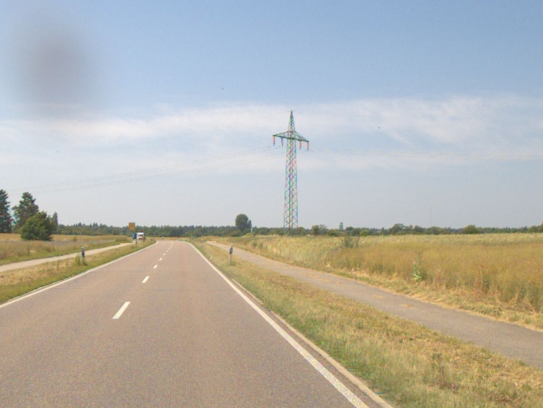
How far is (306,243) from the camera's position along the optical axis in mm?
60364

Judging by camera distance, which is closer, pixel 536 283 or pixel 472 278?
pixel 536 283

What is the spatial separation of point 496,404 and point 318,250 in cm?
4527

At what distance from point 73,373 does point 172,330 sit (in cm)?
421

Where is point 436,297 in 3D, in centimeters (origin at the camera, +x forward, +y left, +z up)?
(2465, -489, -266)

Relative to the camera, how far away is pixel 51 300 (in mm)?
18836

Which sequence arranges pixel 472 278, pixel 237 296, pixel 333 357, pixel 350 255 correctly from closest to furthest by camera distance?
pixel 333 357 < pixel 237 296 < pixel 472 278 < pixel 350 255

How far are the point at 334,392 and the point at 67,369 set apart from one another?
3.09 metres

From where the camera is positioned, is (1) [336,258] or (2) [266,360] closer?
(2) [266,360]

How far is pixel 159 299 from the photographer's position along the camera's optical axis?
19035mm

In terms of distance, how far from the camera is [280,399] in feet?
25.0

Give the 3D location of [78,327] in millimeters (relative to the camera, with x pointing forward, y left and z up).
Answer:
(13303, 3220, -1960)

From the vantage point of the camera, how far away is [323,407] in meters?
7.33

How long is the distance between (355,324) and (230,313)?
2782 mm

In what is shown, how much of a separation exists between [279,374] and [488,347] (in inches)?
213

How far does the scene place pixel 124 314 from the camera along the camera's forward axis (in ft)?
50.2

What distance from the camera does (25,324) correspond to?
13589 millimetres

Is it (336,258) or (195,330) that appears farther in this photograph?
(336,258)

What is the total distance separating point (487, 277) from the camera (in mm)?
25047

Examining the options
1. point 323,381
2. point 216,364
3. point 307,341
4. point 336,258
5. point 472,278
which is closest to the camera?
point 323,381

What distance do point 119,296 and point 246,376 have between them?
11.3m

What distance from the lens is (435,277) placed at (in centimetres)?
2895

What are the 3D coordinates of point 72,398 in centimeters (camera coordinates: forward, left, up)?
(743, 186, -173)
